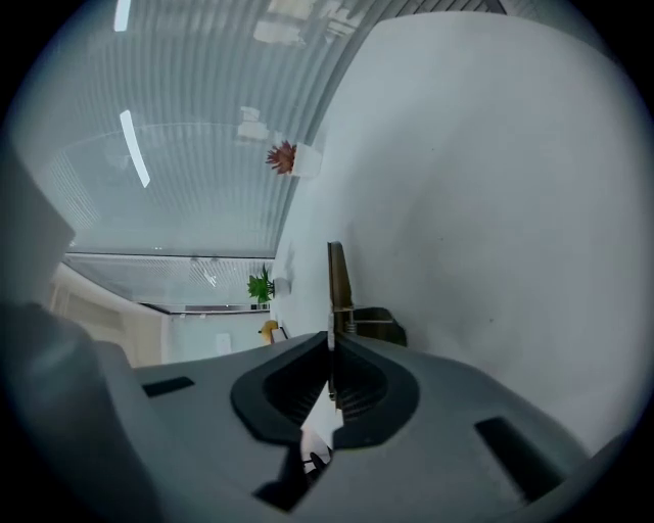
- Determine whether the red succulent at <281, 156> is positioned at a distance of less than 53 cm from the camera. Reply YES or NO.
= YES
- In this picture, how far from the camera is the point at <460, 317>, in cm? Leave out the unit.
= 7.5
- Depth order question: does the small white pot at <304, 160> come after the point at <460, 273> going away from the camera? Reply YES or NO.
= YES
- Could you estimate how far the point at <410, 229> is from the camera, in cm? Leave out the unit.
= 11.0
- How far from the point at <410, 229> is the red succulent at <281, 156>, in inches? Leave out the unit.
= 9.6
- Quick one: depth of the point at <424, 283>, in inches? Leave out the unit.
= 3.9
